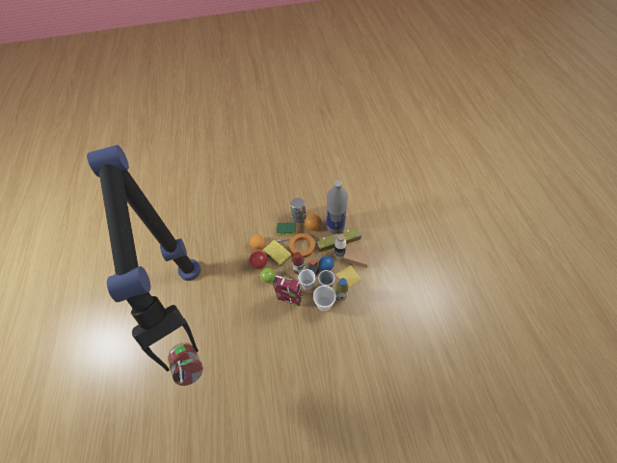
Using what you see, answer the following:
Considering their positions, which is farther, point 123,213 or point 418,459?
point 418,459

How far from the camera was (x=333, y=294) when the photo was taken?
1.334 metres

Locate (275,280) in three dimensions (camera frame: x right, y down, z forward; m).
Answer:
(-0.125, 0.182, 1.259)

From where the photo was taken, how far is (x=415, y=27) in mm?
2461

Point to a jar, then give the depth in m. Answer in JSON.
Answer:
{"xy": [184, 364], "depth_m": 0.934}

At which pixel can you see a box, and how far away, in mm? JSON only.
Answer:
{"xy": [357, 257], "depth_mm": 1454}

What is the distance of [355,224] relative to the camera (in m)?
1.583

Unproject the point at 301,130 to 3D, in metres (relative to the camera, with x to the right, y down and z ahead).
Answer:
(-0.042, -0.579, 1.931)

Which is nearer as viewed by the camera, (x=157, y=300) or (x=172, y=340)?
(x=157, y=300)

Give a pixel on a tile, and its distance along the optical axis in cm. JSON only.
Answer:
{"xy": [349, 276], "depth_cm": 144.0}

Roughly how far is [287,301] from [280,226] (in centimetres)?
36.3

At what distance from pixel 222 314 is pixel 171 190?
0.748 metres

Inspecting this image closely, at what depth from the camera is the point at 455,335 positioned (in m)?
1.299

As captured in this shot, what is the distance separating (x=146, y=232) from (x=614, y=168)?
7.708 ft

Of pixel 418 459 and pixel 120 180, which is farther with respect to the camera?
pixel 418 459

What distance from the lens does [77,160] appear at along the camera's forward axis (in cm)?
187.1

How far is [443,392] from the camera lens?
1196 millimetres

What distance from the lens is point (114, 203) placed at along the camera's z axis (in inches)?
34.62

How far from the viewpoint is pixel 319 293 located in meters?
1.363

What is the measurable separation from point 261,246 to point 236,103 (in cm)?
106.1
